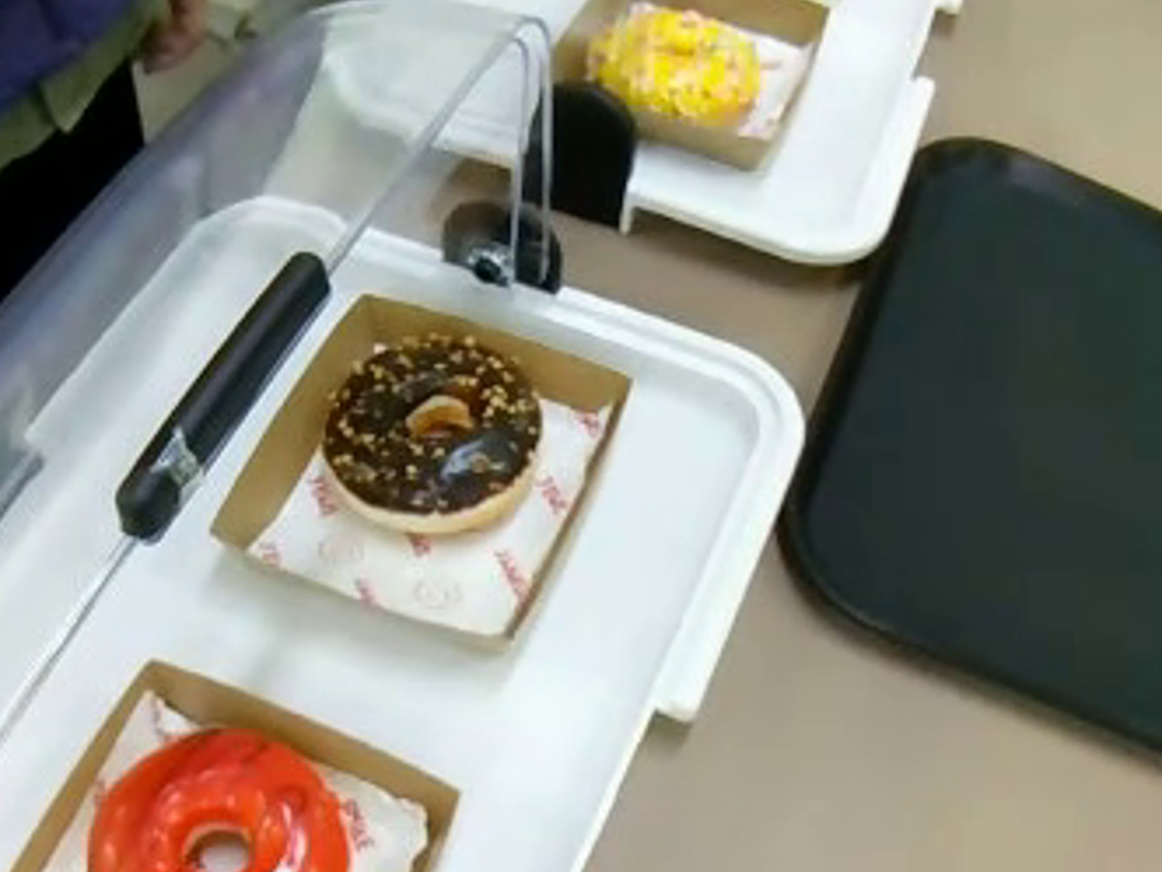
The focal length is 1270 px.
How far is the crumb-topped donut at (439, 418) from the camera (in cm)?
53.1
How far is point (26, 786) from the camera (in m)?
0.462
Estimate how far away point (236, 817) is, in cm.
42.8
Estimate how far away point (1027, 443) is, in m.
0.558
